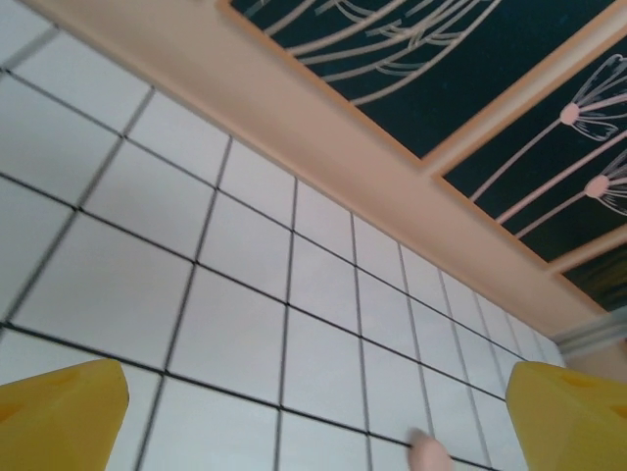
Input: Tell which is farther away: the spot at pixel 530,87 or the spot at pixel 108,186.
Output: spot at pixel 530,87
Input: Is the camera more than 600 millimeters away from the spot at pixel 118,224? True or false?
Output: False.
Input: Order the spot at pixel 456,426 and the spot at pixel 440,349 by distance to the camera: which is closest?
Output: spot at pixel 456,426
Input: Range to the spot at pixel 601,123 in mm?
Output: 492
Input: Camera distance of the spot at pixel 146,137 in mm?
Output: 383
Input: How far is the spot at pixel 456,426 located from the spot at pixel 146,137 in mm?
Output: 467
